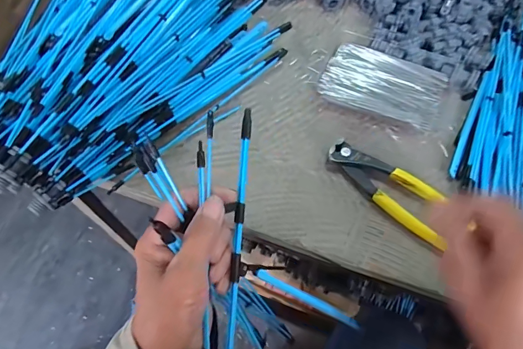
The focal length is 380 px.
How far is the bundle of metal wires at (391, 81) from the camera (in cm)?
42.7
